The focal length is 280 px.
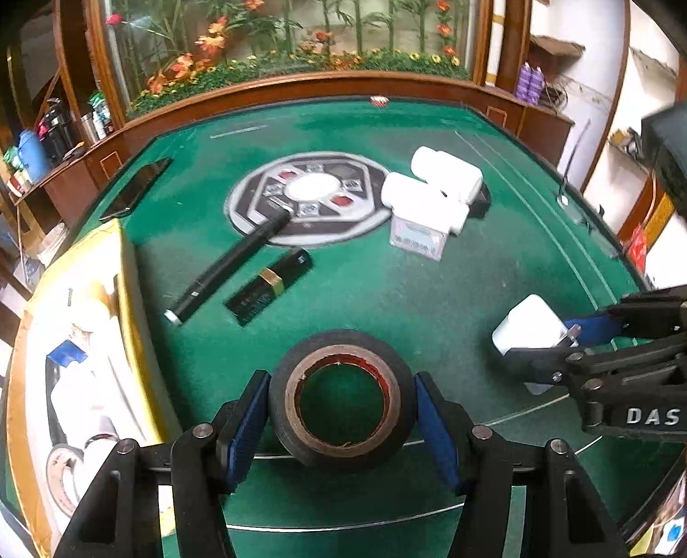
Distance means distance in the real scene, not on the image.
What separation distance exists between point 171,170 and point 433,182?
0.403 metres

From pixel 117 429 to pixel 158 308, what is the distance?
0.109 meters

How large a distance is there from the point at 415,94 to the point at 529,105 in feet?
1.886

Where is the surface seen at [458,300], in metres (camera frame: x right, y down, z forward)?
(0.088, 0.015, 0.200)

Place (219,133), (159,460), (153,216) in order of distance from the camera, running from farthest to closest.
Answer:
(219,133) → (153,216) → (159,460)

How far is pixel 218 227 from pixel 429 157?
0.706 feet

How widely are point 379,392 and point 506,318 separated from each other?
8.6 centimetres

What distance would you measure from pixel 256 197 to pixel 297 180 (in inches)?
2.07

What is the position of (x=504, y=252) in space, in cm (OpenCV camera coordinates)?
(15.3, -2.8, 23.5)

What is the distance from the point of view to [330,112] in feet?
1.649

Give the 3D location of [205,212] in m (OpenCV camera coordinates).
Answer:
(-0.154, -0.077, 0.283)

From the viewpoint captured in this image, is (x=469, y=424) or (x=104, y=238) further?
(x=104, y=238)

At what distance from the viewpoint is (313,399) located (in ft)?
0.508

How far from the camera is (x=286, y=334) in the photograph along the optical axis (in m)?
0.184

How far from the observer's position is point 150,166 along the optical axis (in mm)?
384

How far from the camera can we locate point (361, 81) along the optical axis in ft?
3.365

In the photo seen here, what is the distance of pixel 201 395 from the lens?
0.505 ft

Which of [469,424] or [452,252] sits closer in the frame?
[469,424]

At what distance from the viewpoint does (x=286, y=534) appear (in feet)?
0.330

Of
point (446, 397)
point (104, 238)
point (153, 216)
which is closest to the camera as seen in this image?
point (446, 397)

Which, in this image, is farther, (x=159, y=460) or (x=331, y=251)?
(x=331, y=251)

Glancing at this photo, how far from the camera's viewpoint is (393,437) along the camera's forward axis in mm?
96

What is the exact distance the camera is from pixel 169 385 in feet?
0.514
